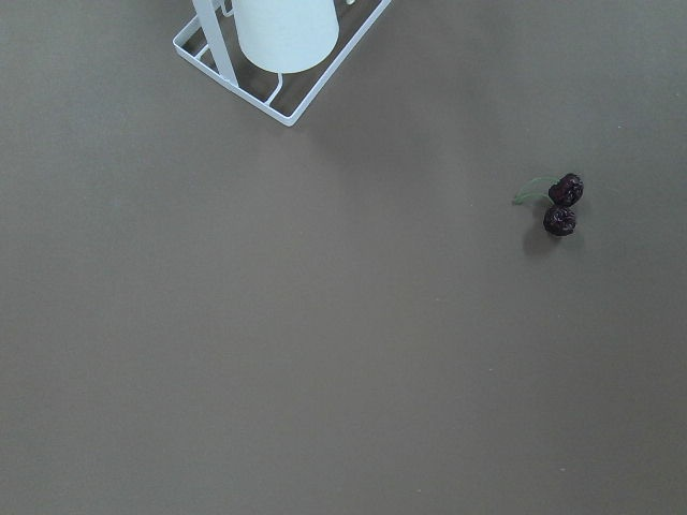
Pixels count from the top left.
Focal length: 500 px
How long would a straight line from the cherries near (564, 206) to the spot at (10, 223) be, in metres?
Approximately 0.469 m.
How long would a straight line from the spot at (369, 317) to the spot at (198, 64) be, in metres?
Approximately 0.276 m.
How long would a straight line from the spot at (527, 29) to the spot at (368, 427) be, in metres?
Approximately 0.393 m.
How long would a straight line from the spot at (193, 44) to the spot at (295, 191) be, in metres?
Approximately 0.175 m.
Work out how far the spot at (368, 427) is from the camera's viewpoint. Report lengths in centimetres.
Somewhere near 38.9 cm.
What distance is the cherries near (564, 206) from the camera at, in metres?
About 0.420 m.
